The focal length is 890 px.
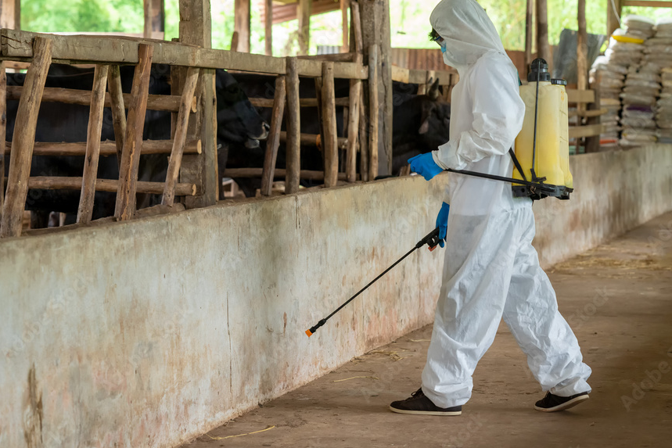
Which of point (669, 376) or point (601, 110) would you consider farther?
point (601, 110)

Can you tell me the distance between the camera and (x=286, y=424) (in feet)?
14.1

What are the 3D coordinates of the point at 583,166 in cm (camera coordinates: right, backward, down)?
(297, -1066, -69)

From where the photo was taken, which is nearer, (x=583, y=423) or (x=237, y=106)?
(x=583, y=423)

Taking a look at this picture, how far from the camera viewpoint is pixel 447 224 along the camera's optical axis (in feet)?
15.3

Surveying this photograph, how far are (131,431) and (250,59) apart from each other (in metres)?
2.37

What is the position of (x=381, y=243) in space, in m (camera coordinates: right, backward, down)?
(0.31, -6.03, 0.13)

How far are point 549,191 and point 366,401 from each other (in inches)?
57.4

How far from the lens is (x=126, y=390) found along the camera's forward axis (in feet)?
11.9

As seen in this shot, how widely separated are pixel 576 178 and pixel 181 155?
689cm

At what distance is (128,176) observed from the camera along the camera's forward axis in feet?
13.6

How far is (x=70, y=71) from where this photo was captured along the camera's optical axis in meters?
7.54

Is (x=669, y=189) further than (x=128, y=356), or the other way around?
(x=669, y=189)

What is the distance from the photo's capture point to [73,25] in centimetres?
2678

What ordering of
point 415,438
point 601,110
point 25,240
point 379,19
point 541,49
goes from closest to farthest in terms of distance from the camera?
1. point 25,240
2. point 415,438
3. point 379,19
4. point 541,49
5. point 601,110

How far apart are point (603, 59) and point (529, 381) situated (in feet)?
41.5

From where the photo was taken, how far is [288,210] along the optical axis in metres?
4.88

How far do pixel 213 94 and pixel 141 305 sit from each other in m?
1.56

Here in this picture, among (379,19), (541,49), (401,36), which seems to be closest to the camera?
(379,19)

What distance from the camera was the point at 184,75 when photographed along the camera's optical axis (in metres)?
4.81

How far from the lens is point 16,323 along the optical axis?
310cm

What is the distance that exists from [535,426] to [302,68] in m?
2.91

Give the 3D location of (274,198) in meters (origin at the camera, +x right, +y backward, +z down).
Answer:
(-0.33, -4.80, -0.13)
